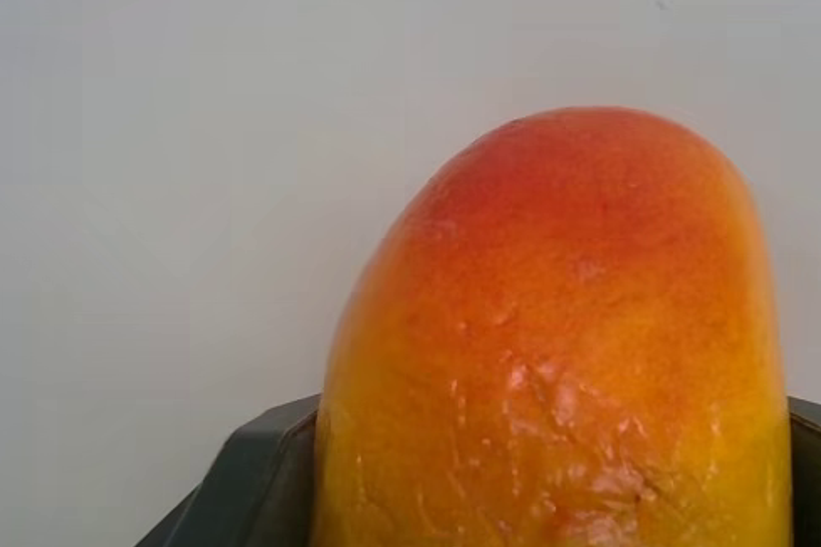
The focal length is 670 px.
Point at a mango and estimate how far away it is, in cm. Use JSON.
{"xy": [551, 532], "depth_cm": 6.0}
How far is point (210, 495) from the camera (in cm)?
6.5
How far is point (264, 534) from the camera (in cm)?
6.2
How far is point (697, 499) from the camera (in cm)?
6.2
